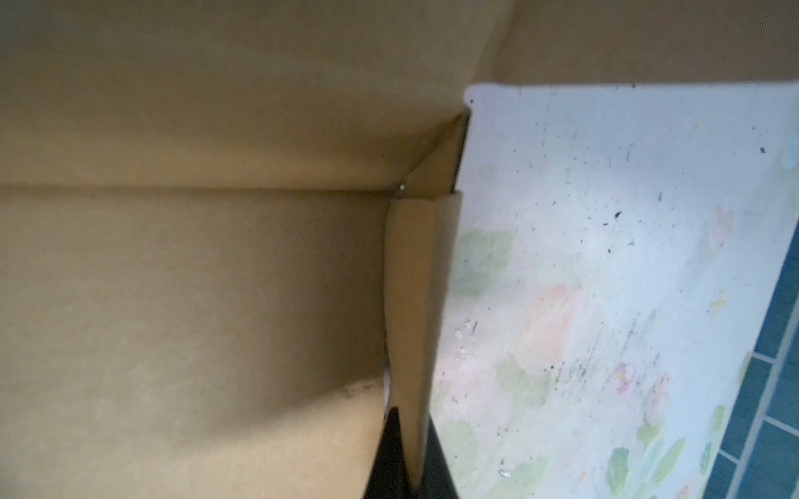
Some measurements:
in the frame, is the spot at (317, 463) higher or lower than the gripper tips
lower
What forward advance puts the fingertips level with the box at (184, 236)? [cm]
0.9
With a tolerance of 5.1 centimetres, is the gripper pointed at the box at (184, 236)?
nope
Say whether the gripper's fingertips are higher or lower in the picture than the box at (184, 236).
lower
